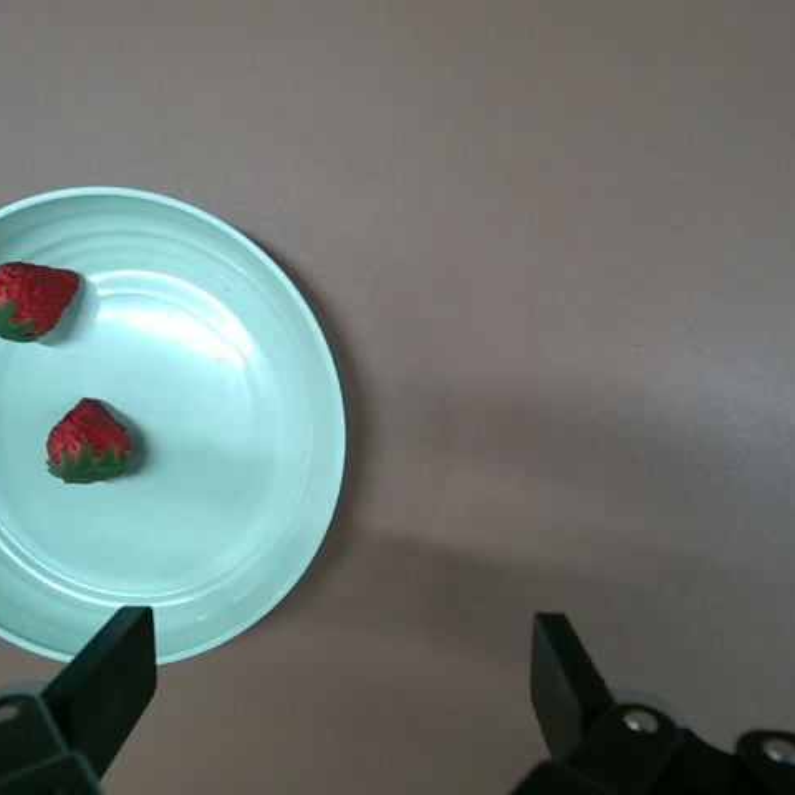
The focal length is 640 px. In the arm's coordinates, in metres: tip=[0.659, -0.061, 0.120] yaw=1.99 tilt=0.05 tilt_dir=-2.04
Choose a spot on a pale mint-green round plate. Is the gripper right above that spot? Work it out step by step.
Pale mint-green round plate: at (186, 330)
Going straight down, the gripper lands at: (371, 532)
Offset right in the image ≈ -0.078 m
Offset up in the image ≈ 0.091 m
Image right, in the arm's axes = (cos(yaw), sin(yaw)) = (cos(1.99), sin(1.99)) = (-0.407, 0.913)
Image up, in the arm's axes = (-sin(yaw), cos(yaw)) = (-0.913, -0.407)
Move = offset right * image right + offset up * image up = -0.078 * (-0.407, 0.913) + 0.091 * (-0.913, -0.407) = (-0.051, -0.108) m
Target = tip + move = (0.659, -0.061) + (-0.051, -0.108) = (0.608, -0.169) m
Length of the move = sqrt((-0.051)^2 + (-0.108)^2) = 0.119 m
Lined up (within 0.02 m)? 0.119 >= 0.02, so no
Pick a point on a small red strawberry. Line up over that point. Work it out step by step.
Small red strawberry: at (24, 297)
Going straight down, the gripper lands at: (371, 532)
Offset right in the image ≈ -0.134 m
Offset up in the image ≈ 0.104 m
Image right, in the arm's axes = (cos(yaw), sin(yaw)) = (cos(1.99), sin(1.99)) = (-0.407, 0.913)
Image up, in the arm's axes = (-sin(yaw), cos(yaw)) = (-0.913, -0.407)
Move = offset right * image right + offset up * image up = -0.134 * (-0.407, 0.913) + 0.104 * (-0.913, -0.407) = (-0.040, -0.165) m
Target = tip + move = (0.659, -0.061) + (-0.040, -0.165) = (0.619, -0.226) m
Length of the move = sqrt((-0.040)^2 + (-0.165)^2) = 0.170 m
Lined up to begin with (within 0.02 m)? 0.170 >= 0.02, so no
